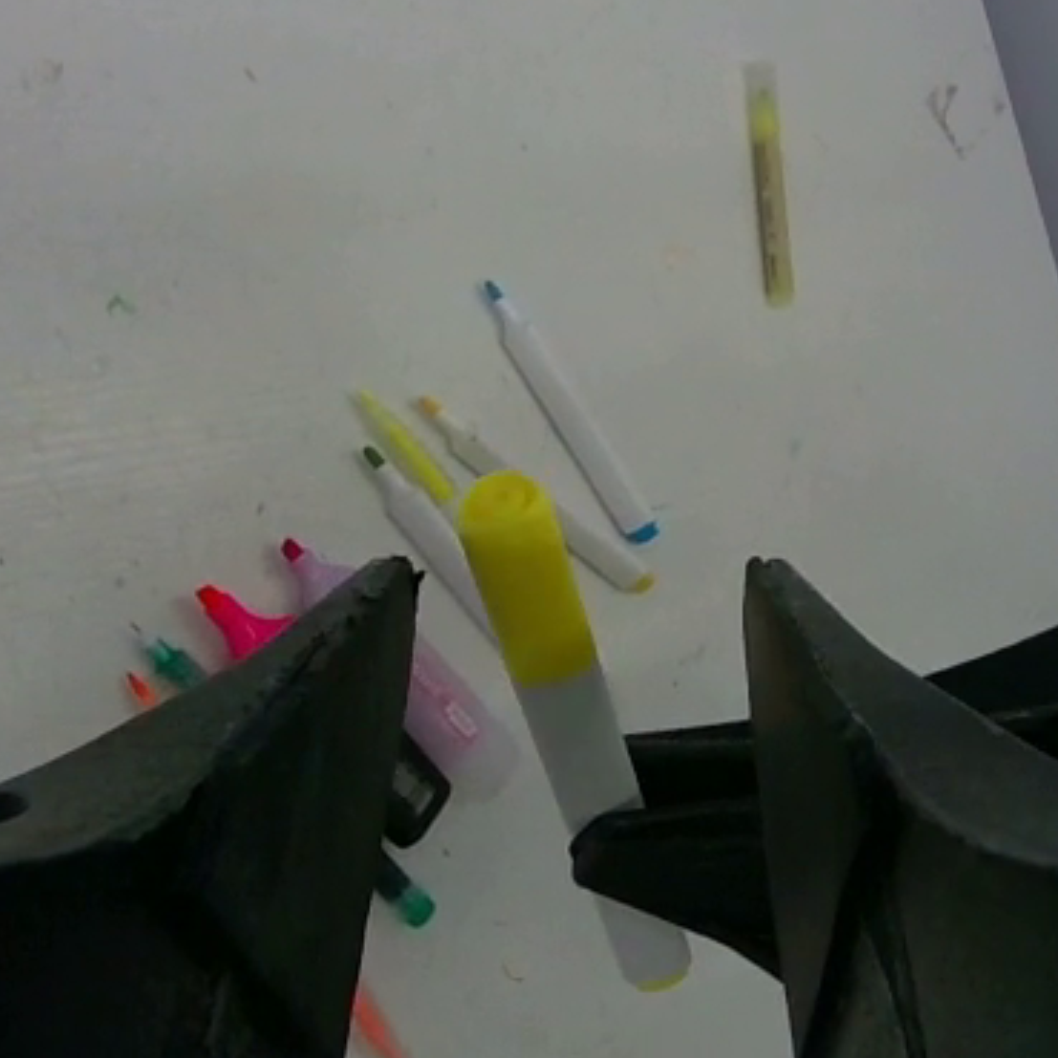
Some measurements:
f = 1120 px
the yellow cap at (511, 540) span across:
1.2 cm
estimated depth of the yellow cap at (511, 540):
14.2 cm
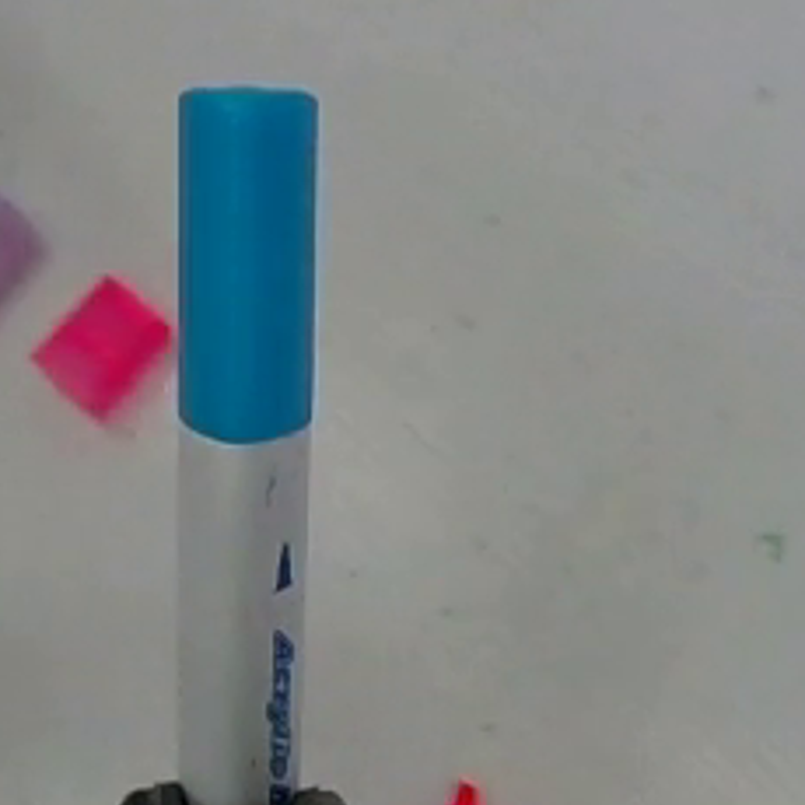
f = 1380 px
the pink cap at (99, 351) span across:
3.0 cm
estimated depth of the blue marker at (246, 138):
11.3 cm
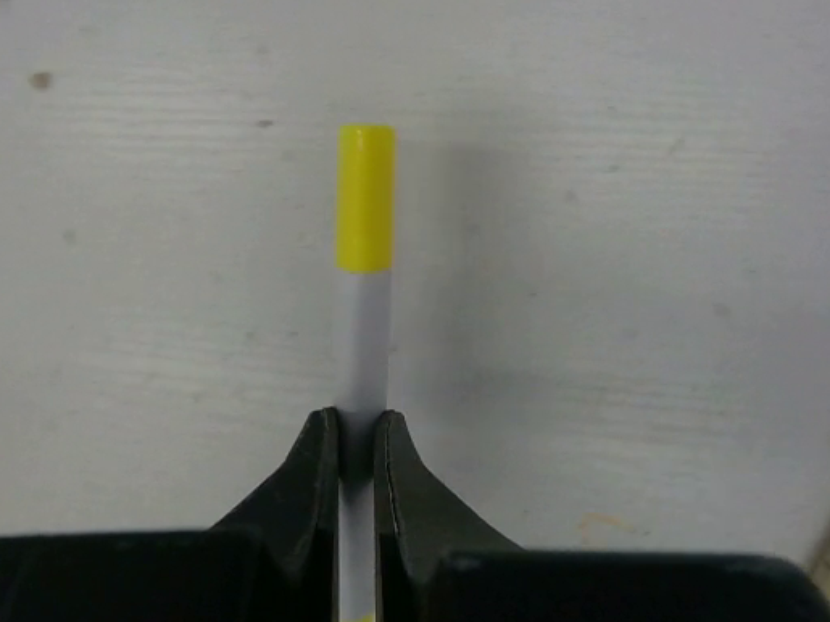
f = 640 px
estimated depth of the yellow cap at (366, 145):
12.4 cm
